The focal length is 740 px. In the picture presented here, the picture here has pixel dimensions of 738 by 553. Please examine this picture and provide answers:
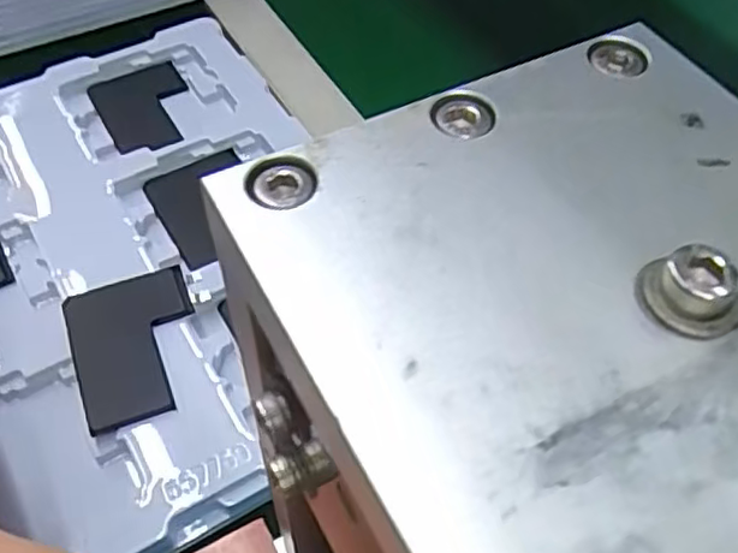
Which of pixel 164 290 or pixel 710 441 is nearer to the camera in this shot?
pixel 710 441

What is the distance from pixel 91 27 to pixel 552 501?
55.3 centimetres

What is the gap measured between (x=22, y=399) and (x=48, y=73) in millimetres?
228

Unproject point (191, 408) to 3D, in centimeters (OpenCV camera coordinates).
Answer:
(-7.9, 5.9, 32.9)

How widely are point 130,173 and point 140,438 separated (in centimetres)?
16.8

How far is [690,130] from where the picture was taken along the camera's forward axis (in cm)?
10.8

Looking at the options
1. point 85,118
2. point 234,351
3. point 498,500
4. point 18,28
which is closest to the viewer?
point 498,500

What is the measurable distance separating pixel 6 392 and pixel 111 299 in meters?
0.063

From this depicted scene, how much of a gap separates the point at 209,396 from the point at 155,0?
0.348 meters

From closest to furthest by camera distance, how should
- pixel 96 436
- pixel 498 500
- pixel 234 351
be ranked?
pixel 498 500
pixel 96 436
pixel 234 351

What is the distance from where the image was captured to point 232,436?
1.055 ft

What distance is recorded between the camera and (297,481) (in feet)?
0.454

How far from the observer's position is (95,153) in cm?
43.7

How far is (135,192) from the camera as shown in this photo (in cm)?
42.8

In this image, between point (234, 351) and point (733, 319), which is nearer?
point (733, 319)

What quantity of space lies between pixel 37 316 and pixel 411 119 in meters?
0.320

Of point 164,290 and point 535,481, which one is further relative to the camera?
point 164,290

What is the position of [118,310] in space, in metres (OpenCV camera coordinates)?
(-0.122, 0.017, 0.359)

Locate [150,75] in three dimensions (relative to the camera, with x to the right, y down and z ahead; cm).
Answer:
(-14.5, -13.4, 49.2)

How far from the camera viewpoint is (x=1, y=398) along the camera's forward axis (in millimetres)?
342

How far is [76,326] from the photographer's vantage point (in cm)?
35.4

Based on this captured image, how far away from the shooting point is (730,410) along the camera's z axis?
0.265ft

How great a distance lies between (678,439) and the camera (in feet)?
0.260
